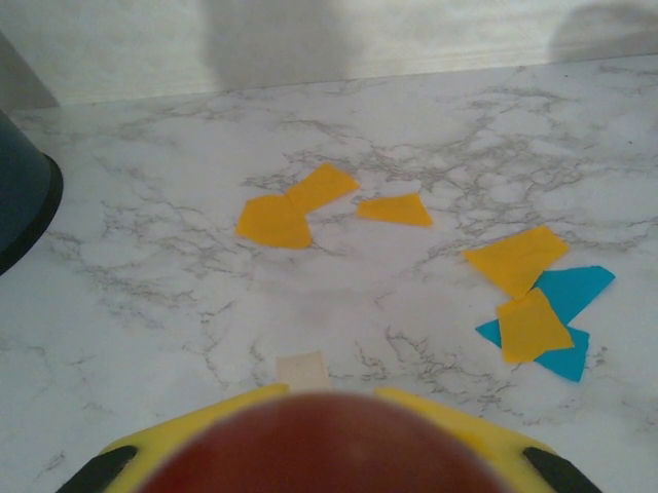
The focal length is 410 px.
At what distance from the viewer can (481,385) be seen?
10.56 inches

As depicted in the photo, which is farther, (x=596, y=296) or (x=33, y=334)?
(x=33, y=334)

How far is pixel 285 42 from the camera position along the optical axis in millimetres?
460

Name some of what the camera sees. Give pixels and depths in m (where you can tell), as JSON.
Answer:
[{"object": "block", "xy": [329, 447]}, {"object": "teal scrap", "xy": [571, 293], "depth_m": 0.297}]

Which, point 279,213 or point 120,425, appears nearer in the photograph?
point 120,425

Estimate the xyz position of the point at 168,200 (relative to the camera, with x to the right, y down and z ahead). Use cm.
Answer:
(-16.4, -5.0, 41.2)

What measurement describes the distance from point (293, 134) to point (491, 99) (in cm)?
22.0

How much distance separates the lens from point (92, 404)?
29.6 centimetres

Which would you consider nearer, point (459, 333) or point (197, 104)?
point (459, 333)

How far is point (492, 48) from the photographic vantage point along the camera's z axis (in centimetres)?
45.1

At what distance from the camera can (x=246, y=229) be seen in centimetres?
37.6

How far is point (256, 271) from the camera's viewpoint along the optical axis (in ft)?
1.136

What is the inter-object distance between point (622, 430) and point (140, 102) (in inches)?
23.40

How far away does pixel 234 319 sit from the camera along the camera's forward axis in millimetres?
322

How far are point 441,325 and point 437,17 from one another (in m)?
0.331

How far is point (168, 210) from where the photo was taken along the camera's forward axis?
1.325ft

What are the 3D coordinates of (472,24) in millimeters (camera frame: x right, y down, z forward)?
(154, -242, 430)

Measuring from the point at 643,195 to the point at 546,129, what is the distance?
10.7cm
